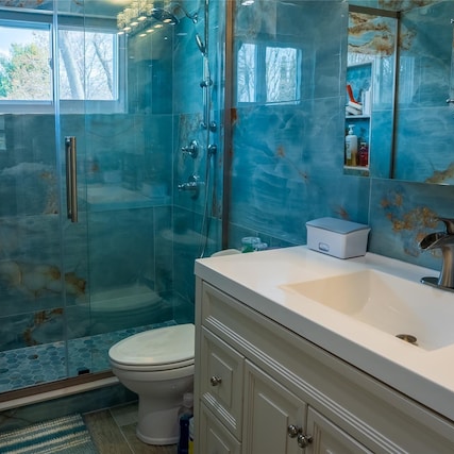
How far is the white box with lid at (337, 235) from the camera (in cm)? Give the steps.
Edge pixels: (306, 232), (367, 244)
Actual size ≈ 20.4 cm
Apparent size = √((367 - 306)² + (244 - 232)²) = 62 px
Focal length ≈ 510 px
Distance = focal length · actual size / apparent size = 510 · 20.4 / 62 = 167.8 cm
